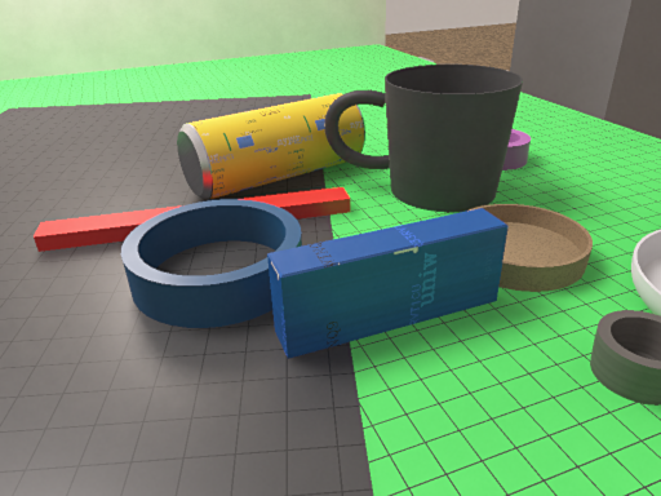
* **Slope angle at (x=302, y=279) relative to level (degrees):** 89 degrees
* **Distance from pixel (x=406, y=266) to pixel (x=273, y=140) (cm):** 17 centimetres
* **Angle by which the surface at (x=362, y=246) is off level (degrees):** 0 degrees
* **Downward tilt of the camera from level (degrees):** 30 degrees
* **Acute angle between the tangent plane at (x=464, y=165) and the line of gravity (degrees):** 5 degrees
